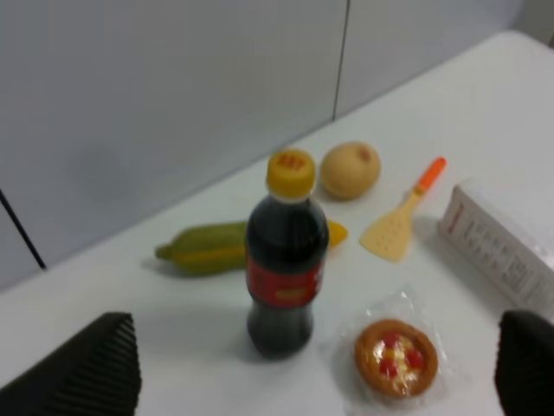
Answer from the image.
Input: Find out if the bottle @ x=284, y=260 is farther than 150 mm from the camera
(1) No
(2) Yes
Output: (2)
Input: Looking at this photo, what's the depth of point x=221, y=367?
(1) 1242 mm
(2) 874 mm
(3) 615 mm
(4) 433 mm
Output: (4)
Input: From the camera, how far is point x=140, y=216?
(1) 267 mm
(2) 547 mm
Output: (2)
